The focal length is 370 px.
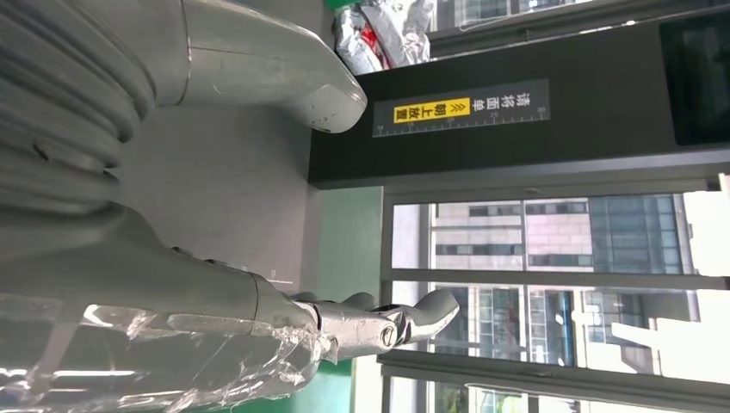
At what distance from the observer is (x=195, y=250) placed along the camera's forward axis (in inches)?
13.26
